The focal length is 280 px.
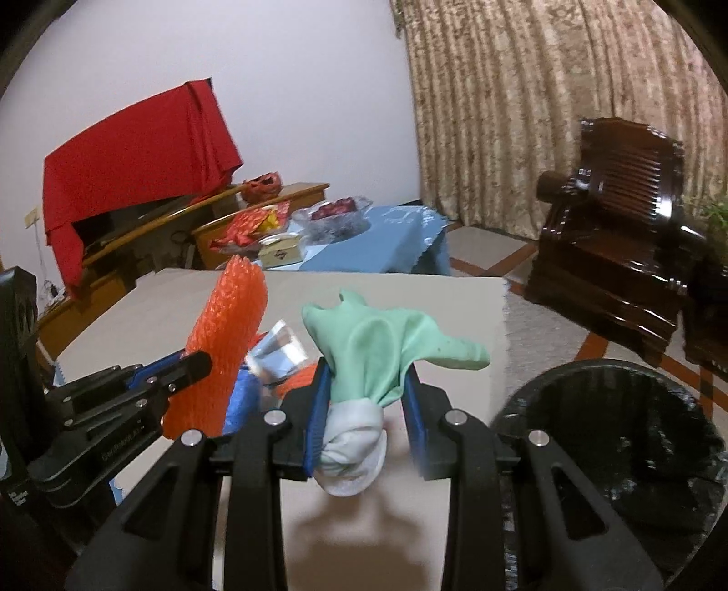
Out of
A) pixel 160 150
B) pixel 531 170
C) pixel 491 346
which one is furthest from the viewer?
pixel 531 170

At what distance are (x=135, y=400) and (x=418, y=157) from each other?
276.3cm

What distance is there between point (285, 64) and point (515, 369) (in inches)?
90.37

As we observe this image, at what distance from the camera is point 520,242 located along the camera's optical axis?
1.830 meters

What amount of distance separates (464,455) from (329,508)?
0.235 metres

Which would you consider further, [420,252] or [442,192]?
[442,192]

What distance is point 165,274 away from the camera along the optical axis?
924mm

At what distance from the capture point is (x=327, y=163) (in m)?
1.934

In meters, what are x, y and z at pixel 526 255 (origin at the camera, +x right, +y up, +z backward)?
(1.082, 0.285, -1.643)

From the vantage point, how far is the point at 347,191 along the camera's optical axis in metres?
2.127

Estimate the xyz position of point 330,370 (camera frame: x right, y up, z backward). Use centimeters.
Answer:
(-1.6, -3.3, -12.2)

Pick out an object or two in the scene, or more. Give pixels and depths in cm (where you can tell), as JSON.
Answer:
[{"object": "black bin", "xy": [609, 432]}, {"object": "green glove", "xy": [386, 346], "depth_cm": 12.5}]

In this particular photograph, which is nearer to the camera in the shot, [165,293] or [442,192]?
[165,293]

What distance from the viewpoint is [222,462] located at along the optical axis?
0.203ft

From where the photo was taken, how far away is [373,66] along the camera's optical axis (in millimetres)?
1763

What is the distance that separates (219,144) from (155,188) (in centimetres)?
42.3

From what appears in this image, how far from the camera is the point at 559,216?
99.8cm

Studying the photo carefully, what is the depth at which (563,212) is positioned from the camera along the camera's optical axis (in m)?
0.987
